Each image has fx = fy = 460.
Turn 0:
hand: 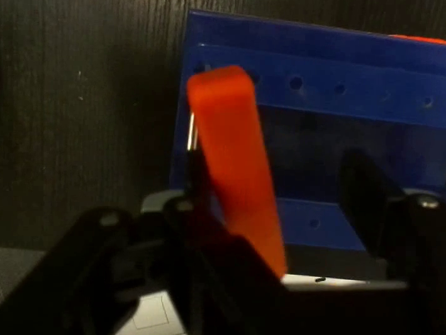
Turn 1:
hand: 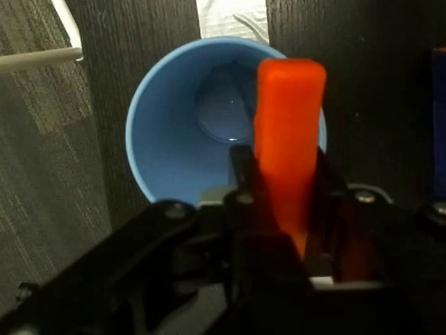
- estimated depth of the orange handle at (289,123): 141 mm
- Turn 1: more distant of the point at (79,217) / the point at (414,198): The point at (79,217)
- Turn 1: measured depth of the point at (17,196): 1337 mm
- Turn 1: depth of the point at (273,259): 94 mm
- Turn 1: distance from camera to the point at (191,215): 118 mm
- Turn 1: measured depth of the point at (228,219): 118 mm
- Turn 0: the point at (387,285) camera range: 99 mm
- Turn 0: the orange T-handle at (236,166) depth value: 149 mm
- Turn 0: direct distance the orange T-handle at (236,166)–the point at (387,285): 64 mm
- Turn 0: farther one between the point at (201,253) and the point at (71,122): The point at (71,122)
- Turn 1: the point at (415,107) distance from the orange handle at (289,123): 237 mm
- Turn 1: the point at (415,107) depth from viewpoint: 343 mm
